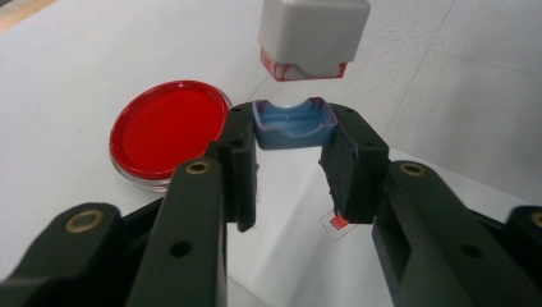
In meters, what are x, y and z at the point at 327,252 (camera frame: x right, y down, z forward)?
(0.028, 0.048, 0.132)

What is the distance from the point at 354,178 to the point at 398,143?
0.09 m

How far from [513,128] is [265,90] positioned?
15.1cm

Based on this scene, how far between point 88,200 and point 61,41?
19.5 centimetres

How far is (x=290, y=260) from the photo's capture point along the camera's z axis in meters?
0.13

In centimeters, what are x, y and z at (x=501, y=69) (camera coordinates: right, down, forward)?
(15.5, -5.6, 18.3)

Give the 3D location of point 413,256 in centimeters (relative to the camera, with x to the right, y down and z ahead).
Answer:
(3.3, 2.3, 6.2)

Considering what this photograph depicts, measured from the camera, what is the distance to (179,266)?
49 mm

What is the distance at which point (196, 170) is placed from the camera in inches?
3.07

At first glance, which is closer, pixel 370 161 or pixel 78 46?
pixel 370 161

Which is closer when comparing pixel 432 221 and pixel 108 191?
pixel 432 221

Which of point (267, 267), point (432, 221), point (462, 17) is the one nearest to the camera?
point (432, 221)

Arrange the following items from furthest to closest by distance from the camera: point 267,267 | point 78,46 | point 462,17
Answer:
point 78,46
point 462,17
point 267,267

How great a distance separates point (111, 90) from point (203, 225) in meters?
0.20

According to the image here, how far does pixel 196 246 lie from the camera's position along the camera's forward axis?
0.05 meters

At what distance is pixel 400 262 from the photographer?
0.07 meters

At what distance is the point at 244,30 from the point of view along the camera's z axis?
9.43 inches

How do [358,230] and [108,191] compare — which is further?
[108,191]

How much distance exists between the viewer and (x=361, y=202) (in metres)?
0.09

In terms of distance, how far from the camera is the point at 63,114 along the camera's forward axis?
0.682 feet

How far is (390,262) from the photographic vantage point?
74 millimetres

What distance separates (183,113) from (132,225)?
11.7cm

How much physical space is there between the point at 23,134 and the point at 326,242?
225mm
